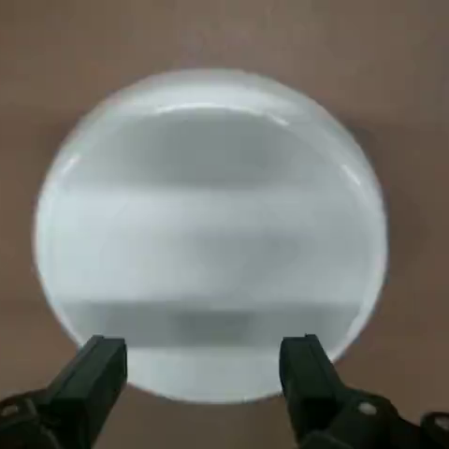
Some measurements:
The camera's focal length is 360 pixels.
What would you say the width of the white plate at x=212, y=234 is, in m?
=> 0.164
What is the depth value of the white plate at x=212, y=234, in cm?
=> 16.4
